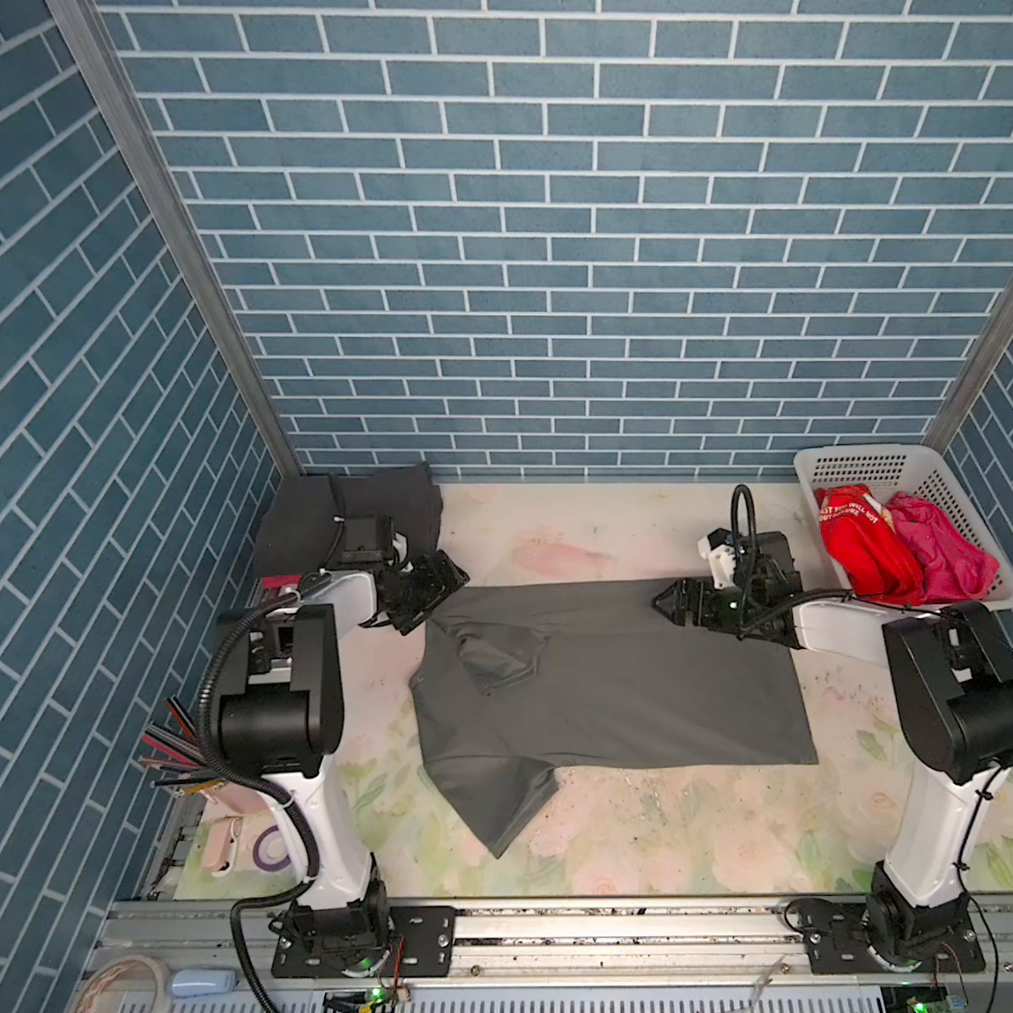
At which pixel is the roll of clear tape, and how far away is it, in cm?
(120, 1003), 71.7 cm
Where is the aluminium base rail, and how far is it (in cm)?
(126, 942), 76.1 cm
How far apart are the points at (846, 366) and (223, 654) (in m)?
1.00
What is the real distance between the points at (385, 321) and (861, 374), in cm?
78.7
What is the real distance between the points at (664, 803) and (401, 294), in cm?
82.1
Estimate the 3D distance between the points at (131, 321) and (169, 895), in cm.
70.9
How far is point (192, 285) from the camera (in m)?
0.93
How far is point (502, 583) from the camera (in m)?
1.09
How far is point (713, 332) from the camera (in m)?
1.03
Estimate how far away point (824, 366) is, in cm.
108.9
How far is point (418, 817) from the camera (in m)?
0.85
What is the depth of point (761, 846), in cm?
82.9
